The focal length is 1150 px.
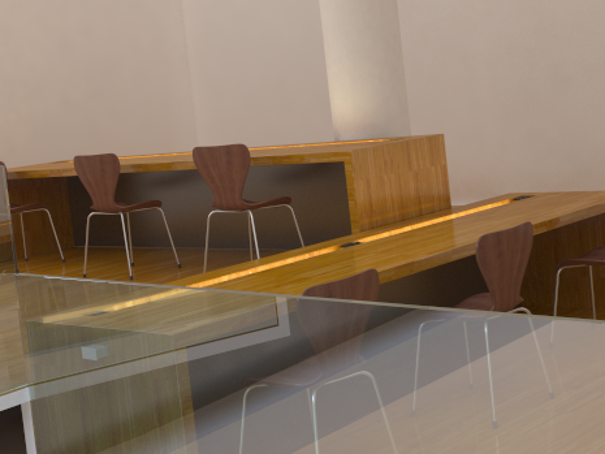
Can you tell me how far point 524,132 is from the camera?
301 inches

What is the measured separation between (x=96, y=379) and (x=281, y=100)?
5533 millimetres

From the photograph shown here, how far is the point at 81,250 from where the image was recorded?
776 centimetres

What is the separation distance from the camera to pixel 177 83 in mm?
9479

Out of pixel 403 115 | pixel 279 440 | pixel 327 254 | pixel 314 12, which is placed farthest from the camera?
pixel 314 12

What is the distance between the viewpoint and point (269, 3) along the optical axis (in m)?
8.88

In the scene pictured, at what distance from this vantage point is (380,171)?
18.1 ft

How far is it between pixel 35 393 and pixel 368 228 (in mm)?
2025

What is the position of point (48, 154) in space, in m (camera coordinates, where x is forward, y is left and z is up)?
(8.49, 1.89, 0.54)

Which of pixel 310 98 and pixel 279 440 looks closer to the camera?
pixel 279 440

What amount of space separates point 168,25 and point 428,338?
282 inches

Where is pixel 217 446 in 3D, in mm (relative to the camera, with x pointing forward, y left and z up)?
(3262, 239, -614)

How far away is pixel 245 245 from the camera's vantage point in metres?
6.93

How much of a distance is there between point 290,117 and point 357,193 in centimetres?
363

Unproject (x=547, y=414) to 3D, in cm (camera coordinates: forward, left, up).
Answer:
(245, -50, -38)

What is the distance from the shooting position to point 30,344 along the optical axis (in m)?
3.92

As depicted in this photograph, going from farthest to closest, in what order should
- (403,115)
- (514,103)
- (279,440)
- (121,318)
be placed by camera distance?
(514,103) → (403,115) → (121,318) → (279,440)

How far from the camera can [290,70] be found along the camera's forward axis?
8.86m

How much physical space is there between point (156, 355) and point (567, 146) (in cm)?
466

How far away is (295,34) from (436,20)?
4.17ft

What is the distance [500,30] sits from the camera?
763cm

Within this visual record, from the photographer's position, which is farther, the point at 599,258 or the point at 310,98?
the point at 310,98

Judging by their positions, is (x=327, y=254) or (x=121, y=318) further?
(x=327, y=254)
